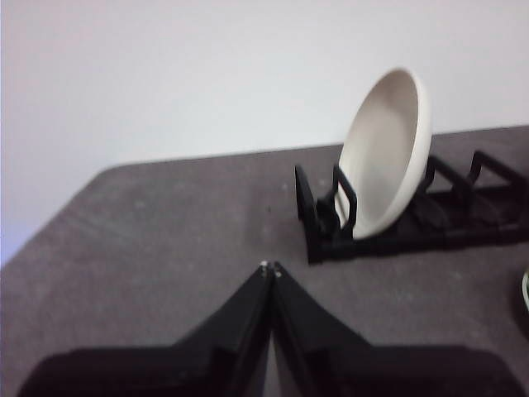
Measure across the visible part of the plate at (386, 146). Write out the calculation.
True size ≈ 18.2 cm
Opposite edges: (357, 238), (412, 72)
Size in the image = √((412 − 357)² + (238 − 72)²) = 175 px
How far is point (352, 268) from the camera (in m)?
0.411
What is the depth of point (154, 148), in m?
0.780
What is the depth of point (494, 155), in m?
0.668
